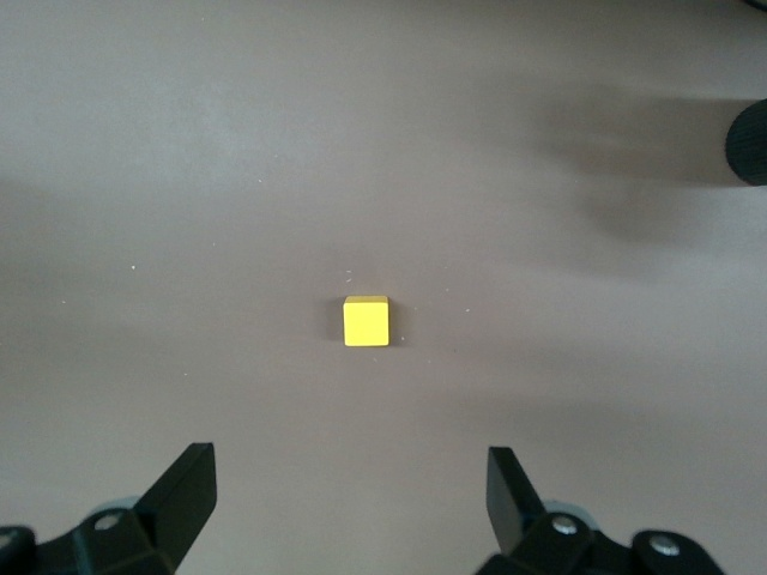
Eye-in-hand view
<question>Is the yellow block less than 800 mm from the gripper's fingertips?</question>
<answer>yes</answer>
